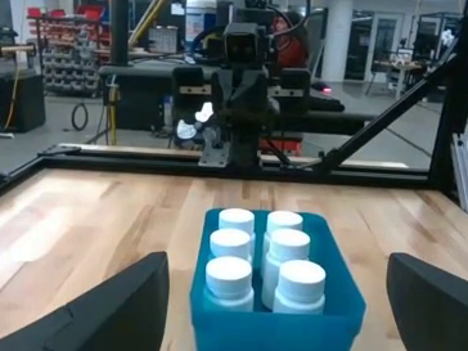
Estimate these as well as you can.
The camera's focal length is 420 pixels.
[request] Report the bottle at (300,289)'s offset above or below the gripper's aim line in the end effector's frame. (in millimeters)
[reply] The gripper's vertical error to the bottle at (300,289), expressed in its own frame, is 118 millimeters down.
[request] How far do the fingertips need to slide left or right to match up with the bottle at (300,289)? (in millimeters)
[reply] Roughly 33 millimeters to the right for the bottle at (300,289).
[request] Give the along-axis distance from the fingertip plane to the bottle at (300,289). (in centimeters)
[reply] About 17.7 centimeters along the axis.
